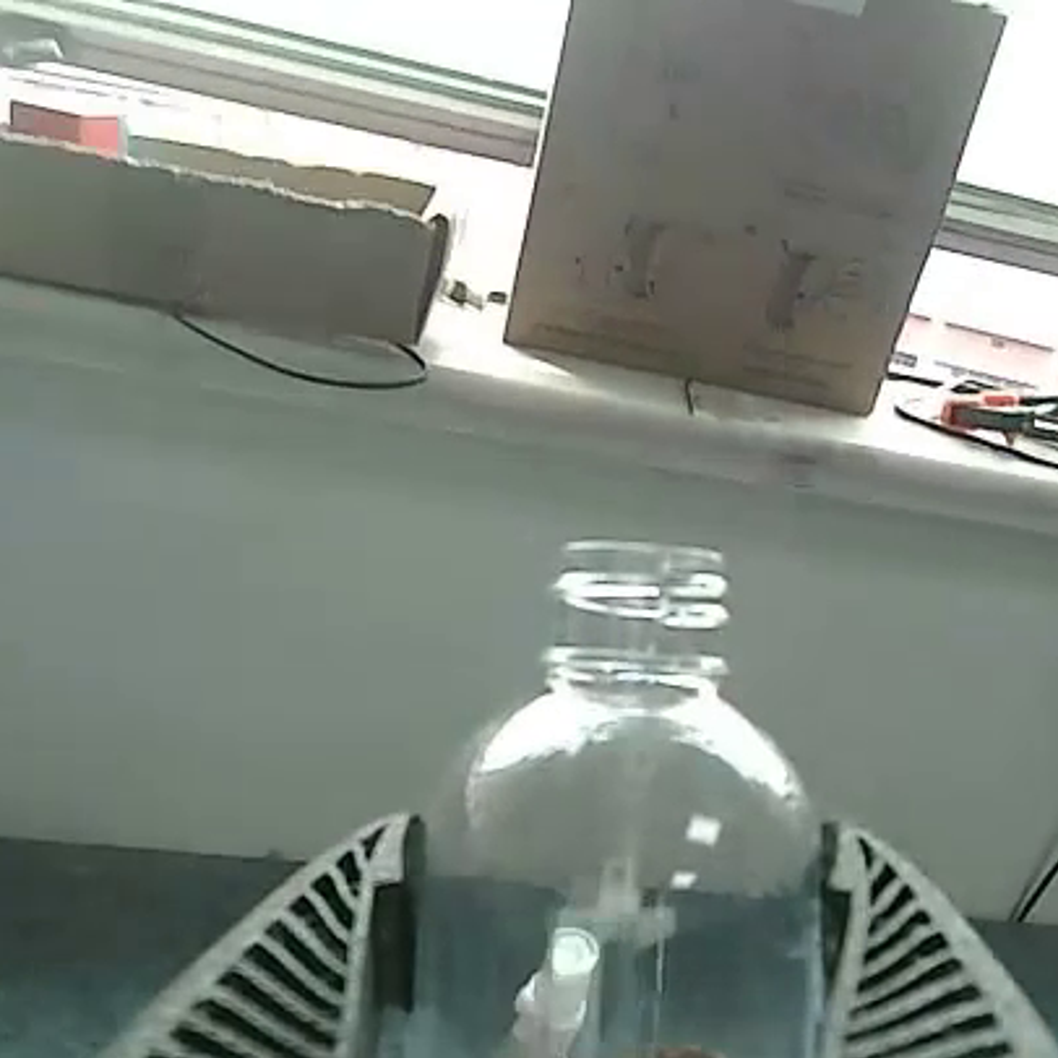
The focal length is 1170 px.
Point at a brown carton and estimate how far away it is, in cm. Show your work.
Position in the image: (759, 196)
Edges: (546, 134), (942, 214)
Span in pixels = sqrt((942 - 546)^2 + (214 - 134)^2) = 404 px
Real span ≈ 17.3 cm
Depth = focal length * real span / span in pixels = 1170 * 17.3 / 404 = 50.1 cm
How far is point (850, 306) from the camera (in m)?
0.525
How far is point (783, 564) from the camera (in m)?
0.562
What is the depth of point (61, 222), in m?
0.427
